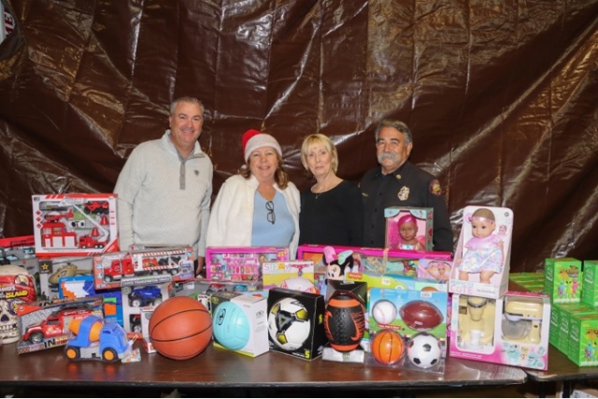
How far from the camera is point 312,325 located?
2.44 meters

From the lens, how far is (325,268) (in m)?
2.93

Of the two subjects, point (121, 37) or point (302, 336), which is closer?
point (302, 336)

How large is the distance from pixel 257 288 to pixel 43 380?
1.12 meters

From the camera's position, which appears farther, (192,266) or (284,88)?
(284,88)

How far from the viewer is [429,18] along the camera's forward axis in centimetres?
416

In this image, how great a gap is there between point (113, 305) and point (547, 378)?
7.31 ft

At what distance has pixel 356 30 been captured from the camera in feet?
13.7

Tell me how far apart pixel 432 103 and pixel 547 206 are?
131 cm

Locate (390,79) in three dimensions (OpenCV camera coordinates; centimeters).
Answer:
(76, -99, 419)

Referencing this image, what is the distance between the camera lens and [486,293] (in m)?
2.45

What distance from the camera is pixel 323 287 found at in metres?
2.81

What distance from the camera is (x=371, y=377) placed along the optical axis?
7.61ft

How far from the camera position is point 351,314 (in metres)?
2.40

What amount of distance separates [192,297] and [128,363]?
449 mm

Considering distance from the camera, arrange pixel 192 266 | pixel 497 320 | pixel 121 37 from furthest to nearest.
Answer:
1. pixel 121 37
2. pixel 192 266
3. pixel 497 320

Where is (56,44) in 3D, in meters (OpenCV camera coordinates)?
(-2.00, -1.28, 4.16)

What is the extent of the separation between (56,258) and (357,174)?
93.8 inches

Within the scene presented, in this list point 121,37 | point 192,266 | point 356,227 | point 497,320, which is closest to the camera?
point 497,320

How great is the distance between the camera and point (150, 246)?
11.5 feet

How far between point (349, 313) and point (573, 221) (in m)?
2.83

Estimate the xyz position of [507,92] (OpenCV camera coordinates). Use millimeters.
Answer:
(1742, -896, 4207)
